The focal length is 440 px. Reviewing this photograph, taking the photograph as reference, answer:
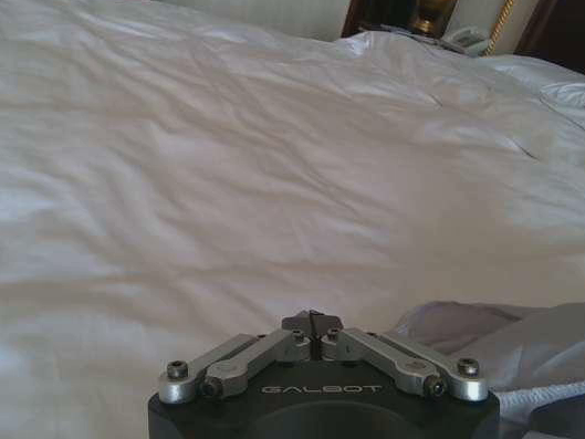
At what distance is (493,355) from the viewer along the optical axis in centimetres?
25.6

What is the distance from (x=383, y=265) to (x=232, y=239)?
155mm

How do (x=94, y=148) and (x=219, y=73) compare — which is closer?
(x=94, y=148)

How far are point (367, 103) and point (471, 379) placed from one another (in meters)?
0.896

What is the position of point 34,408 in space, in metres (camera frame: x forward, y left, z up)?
(0.232, 0.140, -0.103)

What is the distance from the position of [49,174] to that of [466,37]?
7.329 feet

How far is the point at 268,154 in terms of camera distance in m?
0.571

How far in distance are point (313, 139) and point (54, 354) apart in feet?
1.596

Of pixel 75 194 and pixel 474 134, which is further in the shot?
pixel 474 134

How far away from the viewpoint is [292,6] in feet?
11.132

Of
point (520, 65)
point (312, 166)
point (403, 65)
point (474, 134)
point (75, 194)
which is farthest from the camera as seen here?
point (520, 65)

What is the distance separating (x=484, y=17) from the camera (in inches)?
91.84

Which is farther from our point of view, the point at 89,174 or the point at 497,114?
the point at 497,114

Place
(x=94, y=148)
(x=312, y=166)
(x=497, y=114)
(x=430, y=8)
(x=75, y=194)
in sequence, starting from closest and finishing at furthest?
(x=75, y=194) < (x=94, y=148) < (x=312, y=166) < (x=497, y=114) < (x=430, y=8)

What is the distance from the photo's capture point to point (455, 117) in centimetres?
93.6

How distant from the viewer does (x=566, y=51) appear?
6.253 feet

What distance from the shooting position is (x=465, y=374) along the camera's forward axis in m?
0.129

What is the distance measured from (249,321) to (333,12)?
3.672m

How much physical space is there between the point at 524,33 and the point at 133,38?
6.155 feet

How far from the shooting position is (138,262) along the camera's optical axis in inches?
14.04

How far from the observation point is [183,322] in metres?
0.316

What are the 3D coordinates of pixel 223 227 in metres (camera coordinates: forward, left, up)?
(0.428, 0.067, -0.008)

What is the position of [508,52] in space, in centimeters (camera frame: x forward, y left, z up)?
(220.0, -108.4, 84.0)
